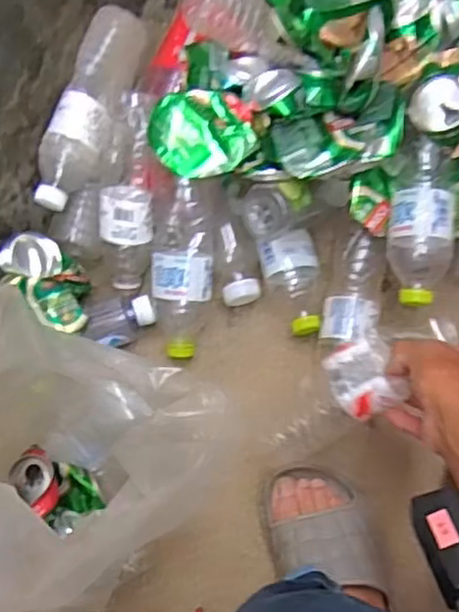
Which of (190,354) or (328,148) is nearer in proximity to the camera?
(328,148)

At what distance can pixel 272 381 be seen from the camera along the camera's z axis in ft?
2.522

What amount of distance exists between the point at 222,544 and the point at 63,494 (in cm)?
18.6

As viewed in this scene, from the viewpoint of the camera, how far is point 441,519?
423mm

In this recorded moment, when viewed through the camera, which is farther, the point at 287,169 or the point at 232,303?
the point at 232,303

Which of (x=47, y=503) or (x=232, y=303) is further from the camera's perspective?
(x=232, y=303)

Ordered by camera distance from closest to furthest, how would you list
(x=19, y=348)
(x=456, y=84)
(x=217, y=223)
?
(x=19, y=348)
(x=456, y=84)
(x=217, y=223)

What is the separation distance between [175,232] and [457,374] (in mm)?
350

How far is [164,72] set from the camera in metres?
0.787

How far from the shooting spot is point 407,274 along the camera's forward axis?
0.713 m

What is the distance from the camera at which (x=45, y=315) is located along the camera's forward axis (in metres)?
0.729

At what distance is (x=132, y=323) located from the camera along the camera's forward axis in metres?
0.767

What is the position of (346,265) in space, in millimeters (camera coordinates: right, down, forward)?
(128, -44, 756)

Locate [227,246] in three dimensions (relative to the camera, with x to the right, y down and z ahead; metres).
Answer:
(-0.001, -0.066, 0.774)

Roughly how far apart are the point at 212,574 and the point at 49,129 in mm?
502

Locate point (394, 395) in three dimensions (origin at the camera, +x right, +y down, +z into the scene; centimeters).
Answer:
(14.5, 7.9, 59.9)

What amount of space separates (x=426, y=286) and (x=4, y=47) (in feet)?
1.501

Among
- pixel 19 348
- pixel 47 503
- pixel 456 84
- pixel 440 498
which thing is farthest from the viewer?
pixel 456 84

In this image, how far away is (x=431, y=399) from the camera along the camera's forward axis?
0.505 metres

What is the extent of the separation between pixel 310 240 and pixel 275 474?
0.880ft

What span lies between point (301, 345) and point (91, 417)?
0.806 ft

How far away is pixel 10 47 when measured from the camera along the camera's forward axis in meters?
0.638

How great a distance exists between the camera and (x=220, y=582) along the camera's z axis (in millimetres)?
724
